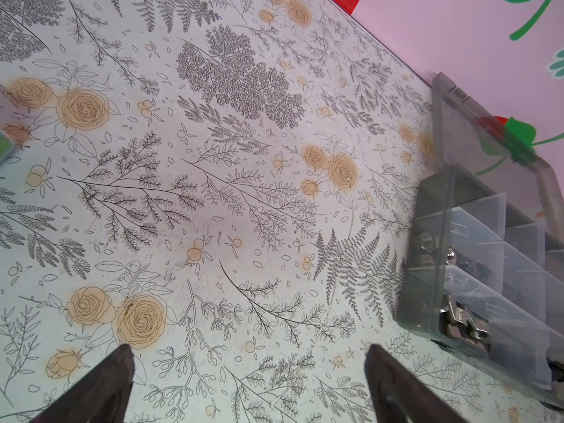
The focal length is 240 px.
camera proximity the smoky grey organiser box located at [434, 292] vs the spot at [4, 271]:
the spot at [4, 271]
